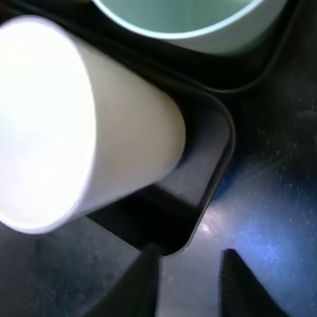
After going 22 cm forward, am I still short of the green cup near [183, 17]?
Answer: no
Estimate the left/right move needed to align the gripper with the black tray near [204, 176]. Give it in centimeters.
Answer: right: 0.8
What's the left-right separation from the fingertips to the green cup near [183, 17]? Give it in centimeters.
Answer: left: 0.6
What distance separates the black tray near [204, 176] from the camera? Give it in centimeters.
Answer: 18.5
